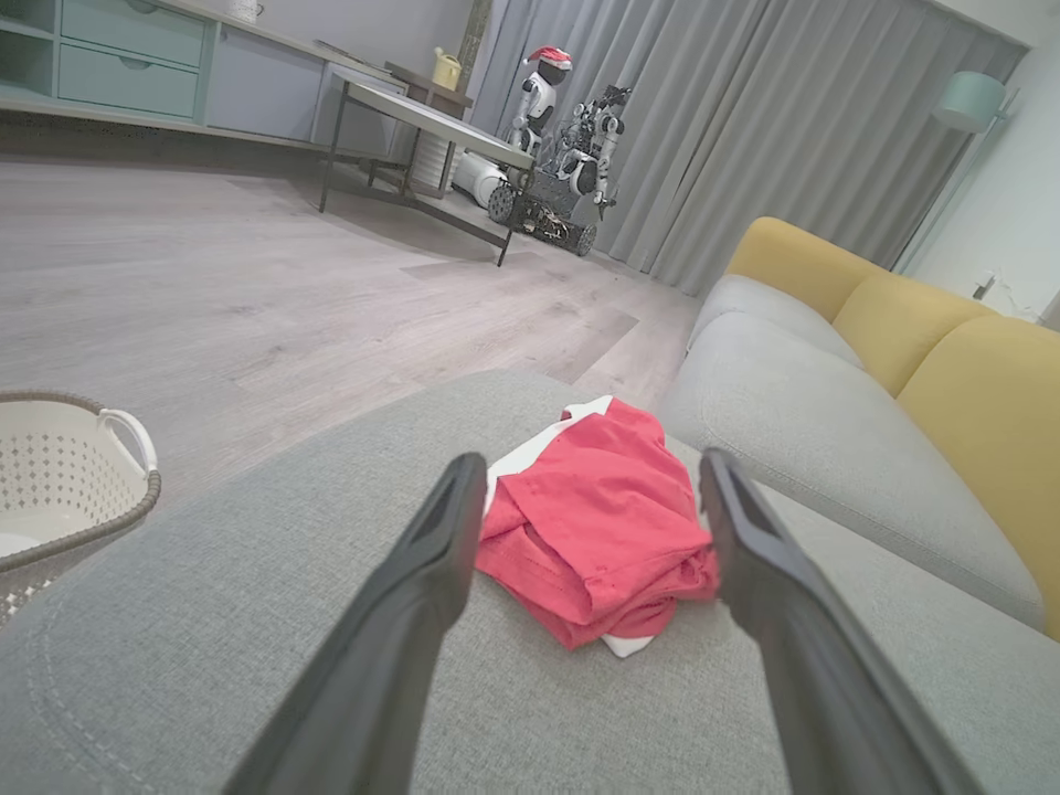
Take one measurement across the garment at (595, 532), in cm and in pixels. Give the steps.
Actual size ≈ 14.8 cm
Edge pixels: (529, 440), (663, 627)
Size in the image = √((663 − 529)² + (627 − 440)²) = 230 px
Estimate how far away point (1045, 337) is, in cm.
115.0
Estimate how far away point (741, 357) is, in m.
1.103
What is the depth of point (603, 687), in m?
0.262
